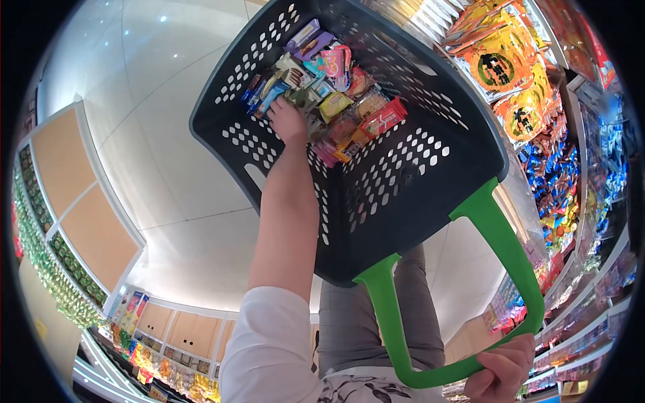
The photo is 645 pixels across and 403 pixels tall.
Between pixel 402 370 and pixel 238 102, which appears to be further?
pixel 238 102

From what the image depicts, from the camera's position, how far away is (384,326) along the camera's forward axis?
0.272 metres

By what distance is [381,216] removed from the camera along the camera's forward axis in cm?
39.5

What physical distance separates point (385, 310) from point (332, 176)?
0.437 meters

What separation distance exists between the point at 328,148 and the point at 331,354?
58.3 centimetres

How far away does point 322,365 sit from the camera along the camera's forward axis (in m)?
0.424

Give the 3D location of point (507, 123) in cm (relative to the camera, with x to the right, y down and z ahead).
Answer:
(34.3, -15.8, 26.2)

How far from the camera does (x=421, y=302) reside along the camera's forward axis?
0.567 m

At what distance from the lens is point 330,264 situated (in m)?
0.402

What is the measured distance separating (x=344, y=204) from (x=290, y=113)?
267 millimetres

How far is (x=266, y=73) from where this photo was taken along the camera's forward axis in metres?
0.420

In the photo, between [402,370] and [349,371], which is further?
[349,371]

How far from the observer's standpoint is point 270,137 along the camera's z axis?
1.705 feet

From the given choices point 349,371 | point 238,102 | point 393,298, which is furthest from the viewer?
point 238,102

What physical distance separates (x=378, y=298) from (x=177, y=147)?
1113mm

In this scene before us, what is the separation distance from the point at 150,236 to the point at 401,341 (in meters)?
1.952

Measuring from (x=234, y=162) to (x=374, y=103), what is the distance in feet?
1.373

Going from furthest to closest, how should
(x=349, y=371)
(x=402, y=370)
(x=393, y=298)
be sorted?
(x=349, y=371), (x=393, y=298), (x=402, y=370)

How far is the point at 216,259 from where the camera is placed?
1317 mm

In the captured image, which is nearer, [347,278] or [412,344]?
[347,278]

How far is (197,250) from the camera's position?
1.275 m

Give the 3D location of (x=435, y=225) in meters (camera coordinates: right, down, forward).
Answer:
(0.165, 0.032, 0.293)

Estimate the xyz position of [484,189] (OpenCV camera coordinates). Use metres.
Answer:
(0.230, -0.023, 0.243)
